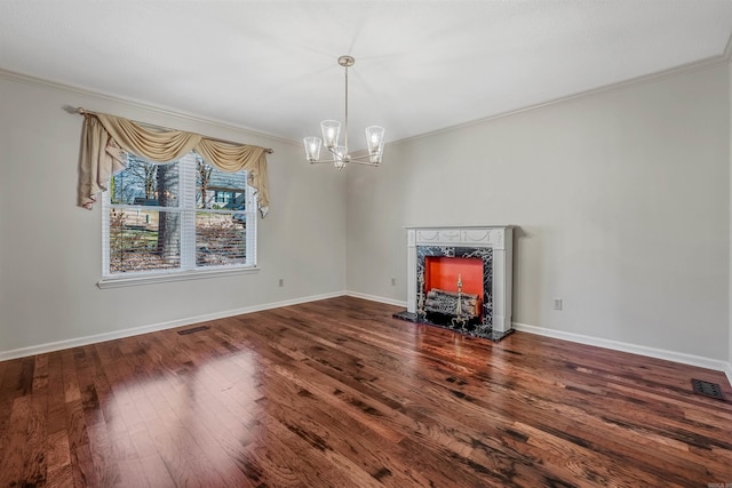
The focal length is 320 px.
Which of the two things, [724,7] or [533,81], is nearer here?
[724,7]

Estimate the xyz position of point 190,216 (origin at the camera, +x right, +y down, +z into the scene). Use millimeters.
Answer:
(-2307, -361, 4211)

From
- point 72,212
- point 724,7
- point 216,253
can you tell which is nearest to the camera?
point 724,7

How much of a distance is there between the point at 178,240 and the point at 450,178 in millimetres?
3756

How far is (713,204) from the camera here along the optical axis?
279 cm

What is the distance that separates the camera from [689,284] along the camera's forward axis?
2891 mm

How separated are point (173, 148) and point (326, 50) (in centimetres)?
241

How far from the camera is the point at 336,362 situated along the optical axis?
115 inches

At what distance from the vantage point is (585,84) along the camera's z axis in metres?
3.22

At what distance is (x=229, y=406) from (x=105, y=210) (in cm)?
282

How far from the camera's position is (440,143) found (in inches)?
182

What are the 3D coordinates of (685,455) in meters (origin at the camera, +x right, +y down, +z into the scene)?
(1.70, 1.12, 1.70)

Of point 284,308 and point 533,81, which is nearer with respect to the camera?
point 533,81

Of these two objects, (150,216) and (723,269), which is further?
(150,216)

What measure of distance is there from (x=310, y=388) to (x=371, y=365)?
0.64 meters

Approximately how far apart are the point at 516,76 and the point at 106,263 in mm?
4745

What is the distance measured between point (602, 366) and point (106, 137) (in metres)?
5.42

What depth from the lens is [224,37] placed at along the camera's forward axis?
2494mm

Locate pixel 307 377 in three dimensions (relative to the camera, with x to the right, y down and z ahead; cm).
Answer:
(-48, 110, 262)

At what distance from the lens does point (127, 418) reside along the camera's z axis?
2045 mm

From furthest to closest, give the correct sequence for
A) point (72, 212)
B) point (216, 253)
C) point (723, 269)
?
point (216, 253) > point (72, 212) > point (723, 269)

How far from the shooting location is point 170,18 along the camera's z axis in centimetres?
228

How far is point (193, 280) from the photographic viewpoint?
423 centimetres
